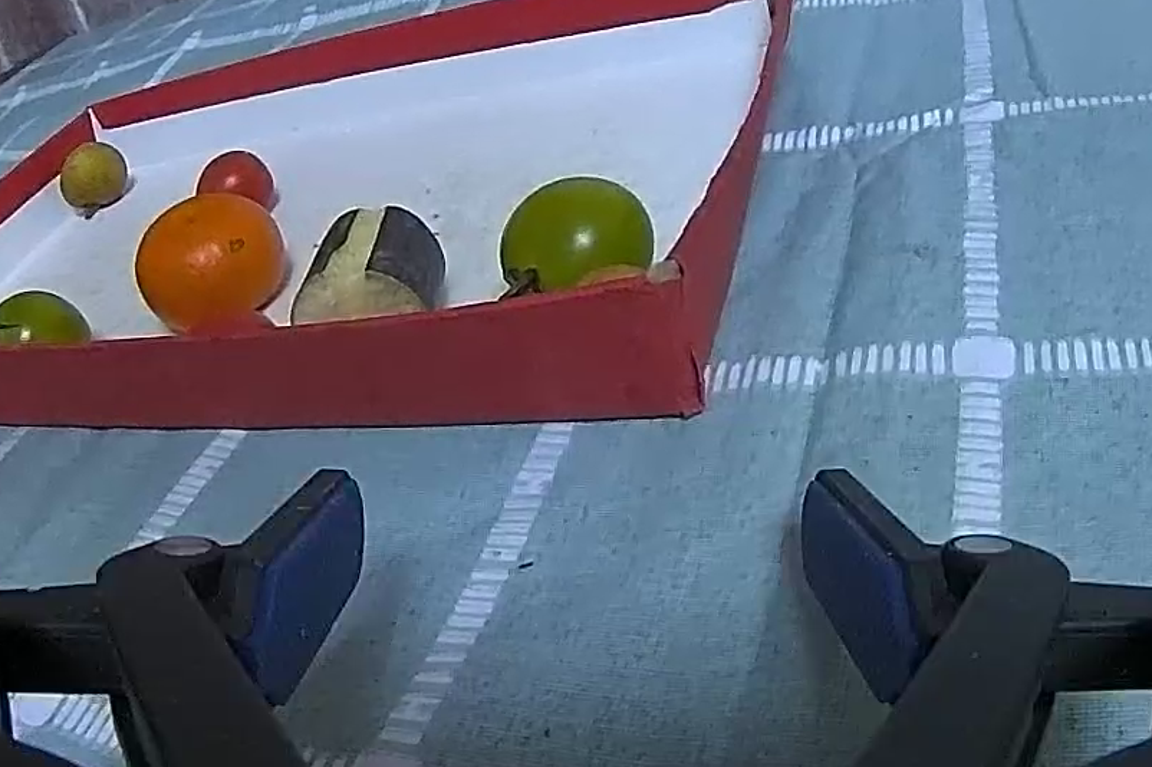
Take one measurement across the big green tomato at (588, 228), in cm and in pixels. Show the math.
Physical size ~ 3.5 cm
Endpoints: (499, 246), (649, 217)
Size in the image = sqrt((649 - 499)**2 + (246 - 217)**2) = 153 px
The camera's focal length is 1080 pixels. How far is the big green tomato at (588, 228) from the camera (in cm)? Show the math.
Depth = focal length * physical size / size in the image = 1080 * 3.5 / 153 = 24.7 cm
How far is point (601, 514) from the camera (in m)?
0.202
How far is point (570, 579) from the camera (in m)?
0.189
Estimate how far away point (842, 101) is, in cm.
32.0
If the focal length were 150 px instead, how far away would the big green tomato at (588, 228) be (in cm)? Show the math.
Depth = focal length * physical size / size in the image = 150 * 3.5 / 153 = 3.4 cm
